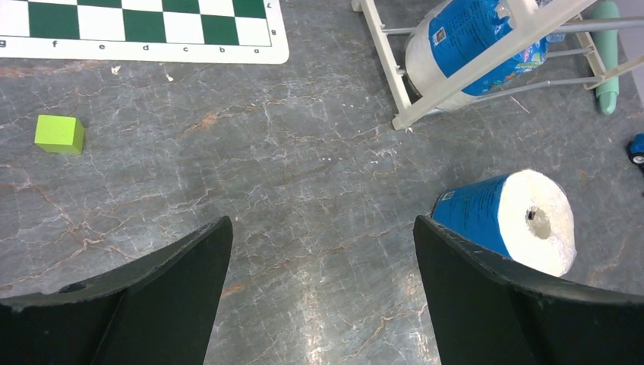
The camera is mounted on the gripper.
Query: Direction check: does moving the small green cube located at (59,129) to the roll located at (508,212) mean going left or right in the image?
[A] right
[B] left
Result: A
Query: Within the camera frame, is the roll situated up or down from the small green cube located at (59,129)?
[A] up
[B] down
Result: B
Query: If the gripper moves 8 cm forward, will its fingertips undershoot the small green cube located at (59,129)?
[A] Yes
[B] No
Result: A
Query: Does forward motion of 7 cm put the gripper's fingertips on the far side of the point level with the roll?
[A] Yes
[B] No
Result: B
